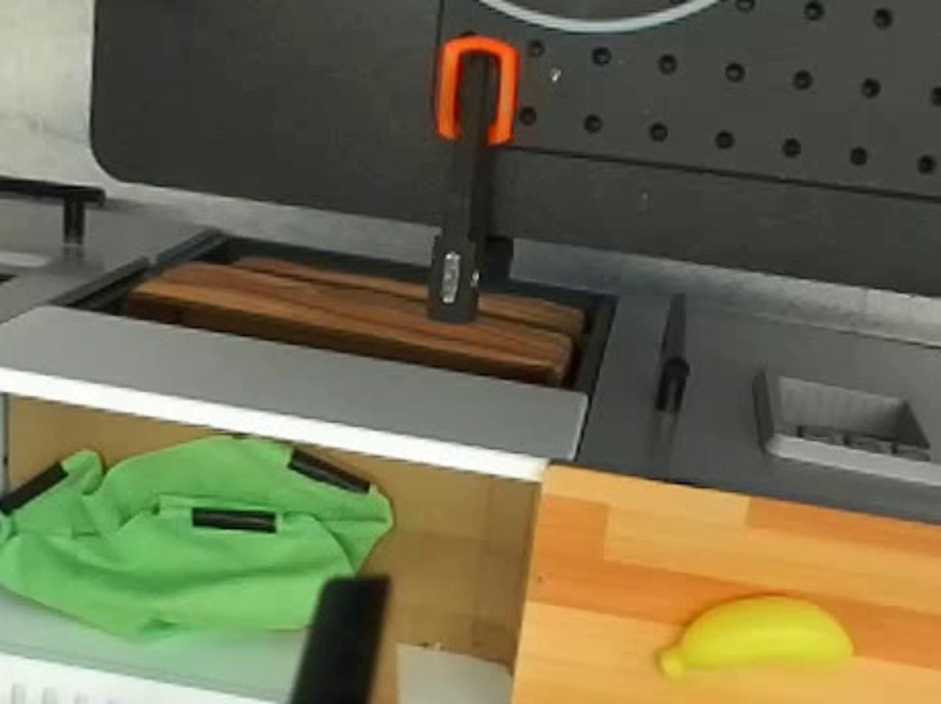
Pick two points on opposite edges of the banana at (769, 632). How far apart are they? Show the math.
Real size: about 8.0 cm
Endpoints: (681, 639), (843, 627)
Size in pixels = sqrt((843 - 681)^2 + (639 - 627)^2) = 162 px
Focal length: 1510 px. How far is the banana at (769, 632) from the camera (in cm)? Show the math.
Distance from the camera = focal length * real size / size in pixels = 1510 * 8.0 / 162 = 74.6 cm
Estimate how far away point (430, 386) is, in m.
0.875
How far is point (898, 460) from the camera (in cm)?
84.6
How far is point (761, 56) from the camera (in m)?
0.565
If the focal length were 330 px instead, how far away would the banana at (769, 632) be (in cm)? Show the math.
Distance from the camera = focal length * real size / size in pixels = 330 * 8.0 / 162 = 16.3 cm
